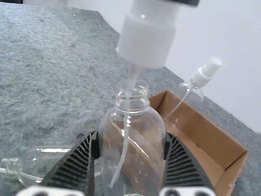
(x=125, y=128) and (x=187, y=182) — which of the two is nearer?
(x=187, y=182)

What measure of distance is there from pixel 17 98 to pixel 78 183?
0.241 meters

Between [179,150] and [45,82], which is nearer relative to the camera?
[179,150]

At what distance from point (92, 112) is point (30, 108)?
0.291 feet

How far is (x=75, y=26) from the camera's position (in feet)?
1.772

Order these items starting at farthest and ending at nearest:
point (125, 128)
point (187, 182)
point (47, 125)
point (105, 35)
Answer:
point (105, 35) → point (47, 125) → point (125, 128) → point (187, 182)

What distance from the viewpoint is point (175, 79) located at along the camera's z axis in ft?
1.646

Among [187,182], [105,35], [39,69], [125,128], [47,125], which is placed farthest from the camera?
[105,35]

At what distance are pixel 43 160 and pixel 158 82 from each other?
0.320m

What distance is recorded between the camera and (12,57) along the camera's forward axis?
0.335 metres

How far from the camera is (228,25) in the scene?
402mm

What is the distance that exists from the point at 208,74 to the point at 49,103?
0.778ft

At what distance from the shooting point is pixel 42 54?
379mm

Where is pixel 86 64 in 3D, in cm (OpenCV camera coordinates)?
(-10.5, -7.5, 40.9)

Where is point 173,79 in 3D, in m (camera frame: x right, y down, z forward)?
(0.106, -0.051, 0.498)

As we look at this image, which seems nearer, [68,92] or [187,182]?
[187,182]

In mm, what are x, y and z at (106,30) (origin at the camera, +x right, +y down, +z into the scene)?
(-89, -216, 591)

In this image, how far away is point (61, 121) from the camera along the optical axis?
10.46 inches

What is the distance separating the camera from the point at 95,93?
0.345 meters

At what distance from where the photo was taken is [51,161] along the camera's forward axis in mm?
213

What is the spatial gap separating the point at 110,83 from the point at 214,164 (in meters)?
0.243

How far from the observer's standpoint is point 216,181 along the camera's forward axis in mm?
272

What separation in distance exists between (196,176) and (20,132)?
0.729ft
